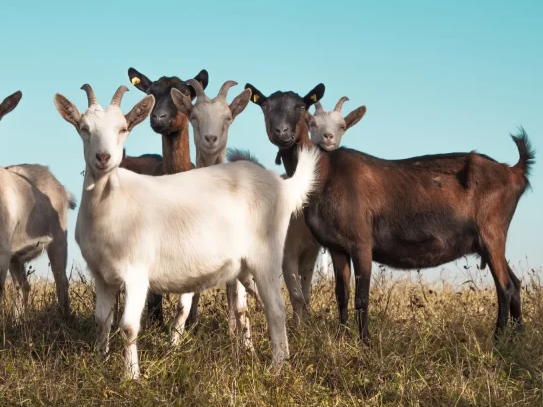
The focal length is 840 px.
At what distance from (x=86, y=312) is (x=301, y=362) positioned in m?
2.56

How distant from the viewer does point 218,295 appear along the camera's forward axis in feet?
30.5

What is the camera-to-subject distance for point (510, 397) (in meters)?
6.77

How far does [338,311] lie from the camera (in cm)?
852

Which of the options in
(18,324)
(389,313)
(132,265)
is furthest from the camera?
(389,313)

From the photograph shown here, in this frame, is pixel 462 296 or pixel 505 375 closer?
pixel 505 375

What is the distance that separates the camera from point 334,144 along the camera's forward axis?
10.6 meters

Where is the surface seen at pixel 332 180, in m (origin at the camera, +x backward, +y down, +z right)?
(-8.25, -0.23, 0.60)

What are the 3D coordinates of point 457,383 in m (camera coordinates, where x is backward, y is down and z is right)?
(-6.83, 1.45, 1.49)

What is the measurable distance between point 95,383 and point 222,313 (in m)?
2.42

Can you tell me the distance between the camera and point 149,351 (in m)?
6.92

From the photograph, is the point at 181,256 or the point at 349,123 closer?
the point at 181,256

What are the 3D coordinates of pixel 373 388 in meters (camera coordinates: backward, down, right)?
(-6.67, 1.46, 0.80)

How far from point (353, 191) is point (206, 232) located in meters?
2.08

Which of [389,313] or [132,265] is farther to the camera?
[389,313]

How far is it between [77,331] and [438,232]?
148 inches

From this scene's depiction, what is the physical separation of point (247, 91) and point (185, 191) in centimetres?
191

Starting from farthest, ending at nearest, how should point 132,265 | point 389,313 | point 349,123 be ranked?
point 349,123 > point 389,313 > point 132,265

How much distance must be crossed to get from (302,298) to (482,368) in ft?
5.44

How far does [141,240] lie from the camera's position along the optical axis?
641 centimetres

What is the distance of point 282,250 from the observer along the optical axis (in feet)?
23.4

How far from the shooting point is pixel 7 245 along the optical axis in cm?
853

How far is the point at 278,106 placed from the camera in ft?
28.7
